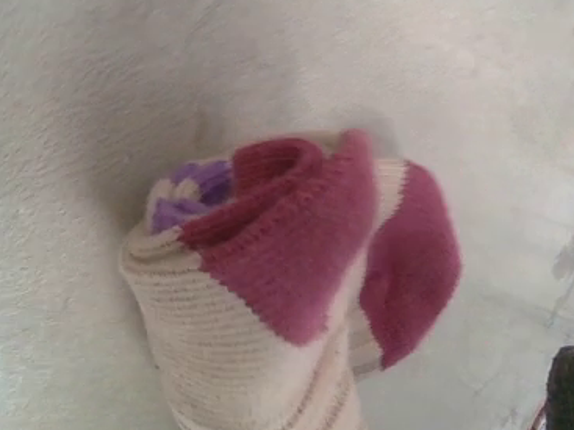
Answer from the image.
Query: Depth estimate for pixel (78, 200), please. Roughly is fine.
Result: 13 cm.
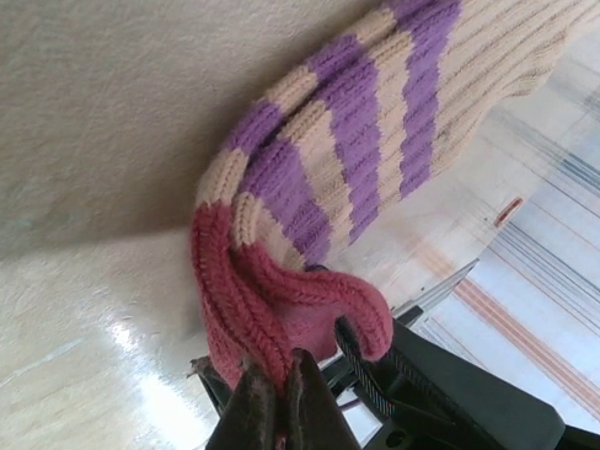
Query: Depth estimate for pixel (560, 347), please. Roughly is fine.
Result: 67 cm.
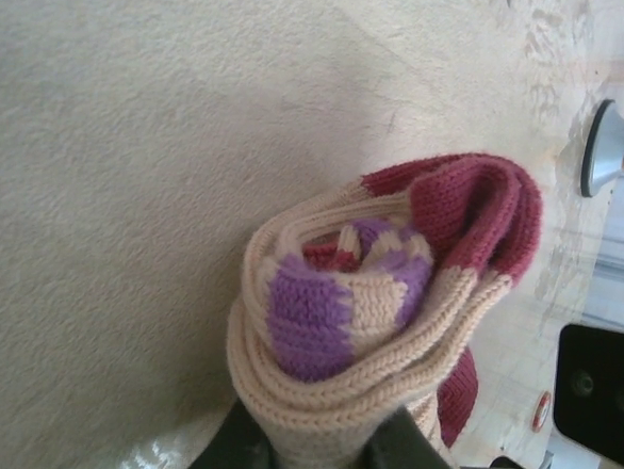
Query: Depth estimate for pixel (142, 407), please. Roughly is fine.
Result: 8 cm.
